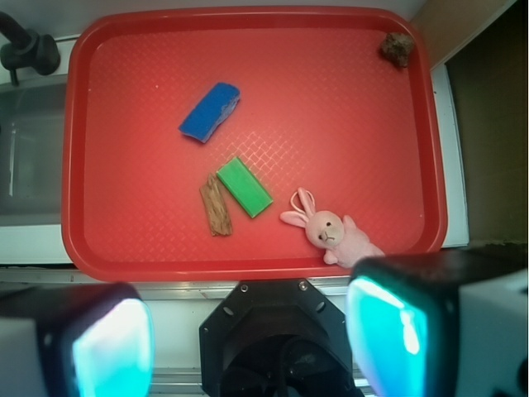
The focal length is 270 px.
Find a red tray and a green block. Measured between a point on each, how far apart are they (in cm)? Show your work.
Red tray: at (347, 100), depth ≈ 30.0 cm
Green block: at (245, 187), depth ≈ 27.9 cm
Difference in the image plane ≈ 15.1 cm
Depth difference = 30.0 - 27.9 = 2.1 cm
Straight-line distance = √(difference in the image plane² + depth difference²) = √(15.1² + 2.1²) = 15.2 cm
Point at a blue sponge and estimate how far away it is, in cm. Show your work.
Location: (209, 112)
Edge pixels: (189, 136), (233, 86)
Span in pixels = √((233 - 189)² + (136 - 86)²) = 67 px
Actual span ≈ 7.1 cm
Depth = focal length × actual span / span in pixels = 270 × 7.1 / 67 = 28.6 cm
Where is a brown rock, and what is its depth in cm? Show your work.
Location: (397, 48)
Edge pixels: (391, 63), (400, 33)
Span in pixels = √((400 - 391)² + (63 - 33)²) = 31 px
Actual span ≈ 3.5 cm
Depth = focal length × actual span / span in pixels = 270 × 3.5 / 31 = 30.5 cm
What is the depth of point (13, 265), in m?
0.28
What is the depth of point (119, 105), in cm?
29.5
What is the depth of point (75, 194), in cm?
27.9
